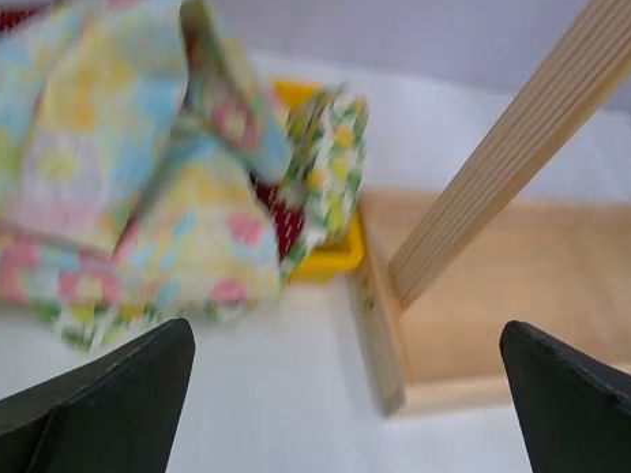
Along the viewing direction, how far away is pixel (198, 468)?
around 417 mm
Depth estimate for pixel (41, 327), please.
around 449 mm
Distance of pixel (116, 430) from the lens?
around 102 mm
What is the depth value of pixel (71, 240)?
around 362 mm
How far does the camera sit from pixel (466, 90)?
around 826 mm
